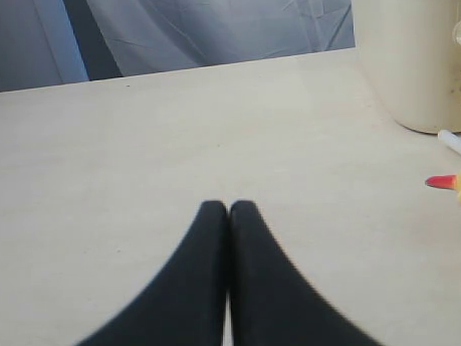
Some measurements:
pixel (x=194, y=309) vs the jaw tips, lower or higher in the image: lower
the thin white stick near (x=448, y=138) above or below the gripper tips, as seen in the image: above
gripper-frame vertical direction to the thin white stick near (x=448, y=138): down
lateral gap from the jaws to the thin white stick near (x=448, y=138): right by 0.203 m
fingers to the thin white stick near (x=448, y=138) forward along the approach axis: 0.315 m
